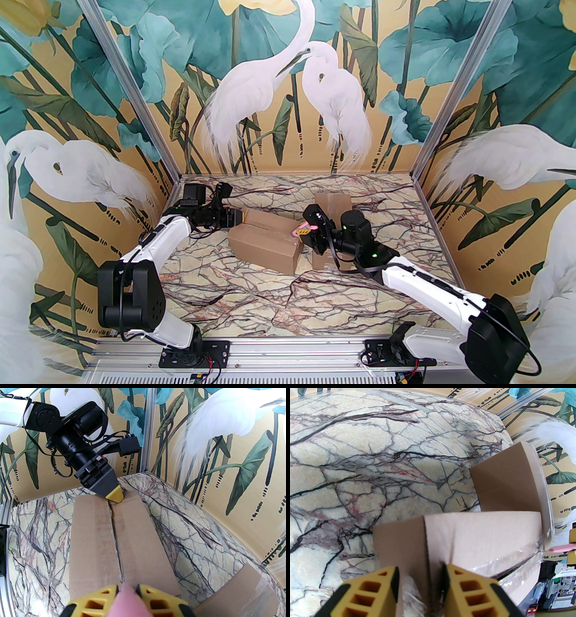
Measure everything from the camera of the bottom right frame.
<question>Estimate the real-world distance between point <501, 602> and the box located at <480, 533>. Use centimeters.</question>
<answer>6.6 cm.</answer>
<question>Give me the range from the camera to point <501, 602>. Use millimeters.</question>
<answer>43 mm.</answer>
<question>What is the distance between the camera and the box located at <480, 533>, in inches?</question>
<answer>4.2 in.</answer>
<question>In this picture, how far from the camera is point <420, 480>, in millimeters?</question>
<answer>283 mm.</answer>
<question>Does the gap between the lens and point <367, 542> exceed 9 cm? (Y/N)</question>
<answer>Y.</answer>
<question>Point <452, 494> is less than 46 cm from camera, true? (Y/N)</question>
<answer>Y.</answer>
